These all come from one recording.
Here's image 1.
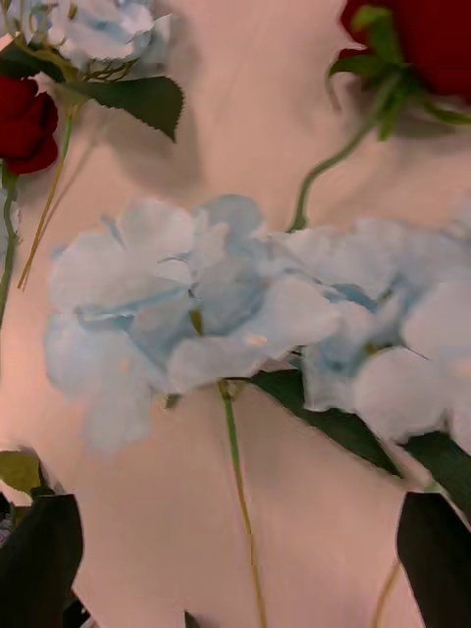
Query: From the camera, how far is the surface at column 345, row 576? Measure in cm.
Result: 23.0
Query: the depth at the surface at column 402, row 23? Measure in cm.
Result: 15.0
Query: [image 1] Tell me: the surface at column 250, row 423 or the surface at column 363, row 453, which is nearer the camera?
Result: surface at column 363, row 453
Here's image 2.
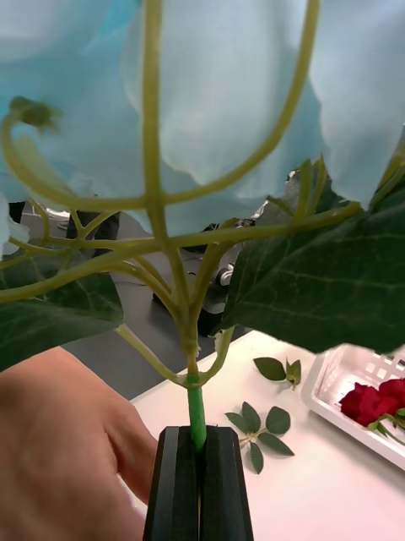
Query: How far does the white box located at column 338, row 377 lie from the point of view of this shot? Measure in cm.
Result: 73.2
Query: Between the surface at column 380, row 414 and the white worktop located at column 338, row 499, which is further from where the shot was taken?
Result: surface at column 380, row 414
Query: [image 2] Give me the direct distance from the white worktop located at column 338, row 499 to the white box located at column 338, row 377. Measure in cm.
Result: 30.7
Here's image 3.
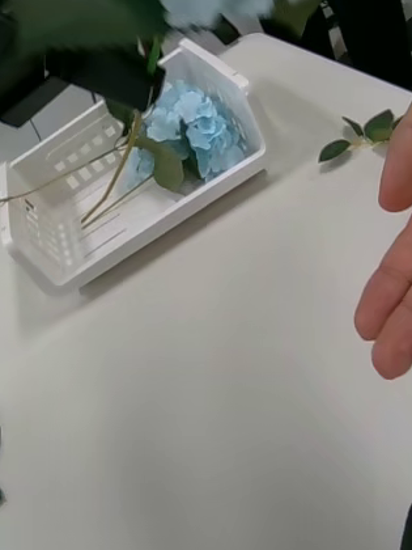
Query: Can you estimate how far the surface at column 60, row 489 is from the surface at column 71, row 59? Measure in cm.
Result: 41.1
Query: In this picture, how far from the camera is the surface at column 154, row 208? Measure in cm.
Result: 73.7
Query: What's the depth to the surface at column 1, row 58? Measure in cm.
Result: 24.2
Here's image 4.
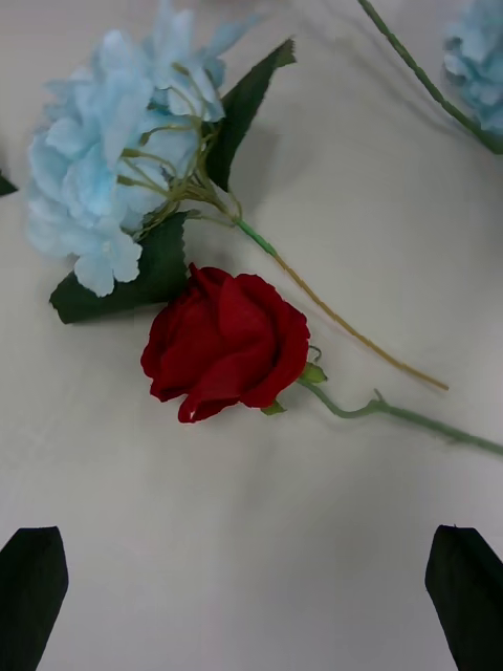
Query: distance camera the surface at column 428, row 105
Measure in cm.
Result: 32.8
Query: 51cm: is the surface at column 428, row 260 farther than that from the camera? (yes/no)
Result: no
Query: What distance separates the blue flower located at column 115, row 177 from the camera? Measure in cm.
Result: 18.8
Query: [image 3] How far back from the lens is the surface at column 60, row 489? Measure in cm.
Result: 51.0
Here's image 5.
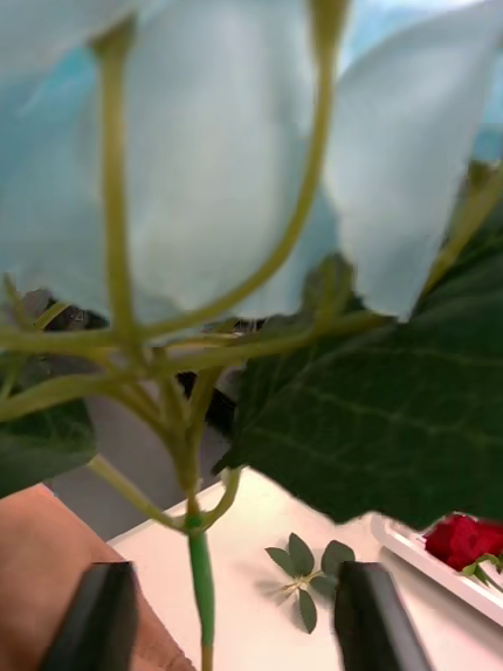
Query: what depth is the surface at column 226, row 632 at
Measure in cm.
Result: 43.3
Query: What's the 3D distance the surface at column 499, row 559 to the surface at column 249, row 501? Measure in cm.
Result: 34.7
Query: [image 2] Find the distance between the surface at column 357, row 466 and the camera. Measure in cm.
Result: 52.2
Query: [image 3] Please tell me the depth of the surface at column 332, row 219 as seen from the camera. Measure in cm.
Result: 58.2
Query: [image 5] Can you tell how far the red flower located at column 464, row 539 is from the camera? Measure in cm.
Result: 56.5
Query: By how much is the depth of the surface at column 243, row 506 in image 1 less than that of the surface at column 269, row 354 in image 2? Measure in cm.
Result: 49.4
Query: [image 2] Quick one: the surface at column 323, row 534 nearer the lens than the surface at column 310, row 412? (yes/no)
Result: yes
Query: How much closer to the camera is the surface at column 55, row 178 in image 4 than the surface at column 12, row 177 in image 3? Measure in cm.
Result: 60.6
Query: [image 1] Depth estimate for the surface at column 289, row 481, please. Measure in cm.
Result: 24.6
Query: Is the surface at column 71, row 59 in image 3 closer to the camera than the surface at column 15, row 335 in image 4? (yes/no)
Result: no
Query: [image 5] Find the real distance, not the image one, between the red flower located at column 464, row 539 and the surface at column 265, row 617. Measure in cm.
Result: 27.2
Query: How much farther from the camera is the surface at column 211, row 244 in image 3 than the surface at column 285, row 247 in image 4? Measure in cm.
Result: 37.2
